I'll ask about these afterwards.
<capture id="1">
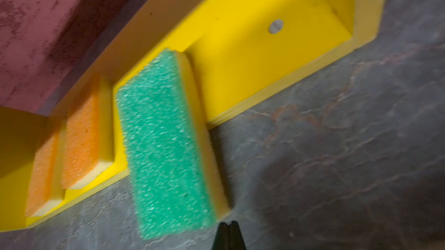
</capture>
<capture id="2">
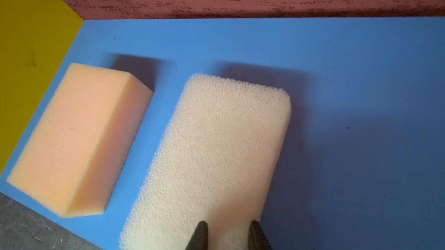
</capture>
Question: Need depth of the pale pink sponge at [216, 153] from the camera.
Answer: 103 mm

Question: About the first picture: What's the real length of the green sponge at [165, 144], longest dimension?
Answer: 114 mm

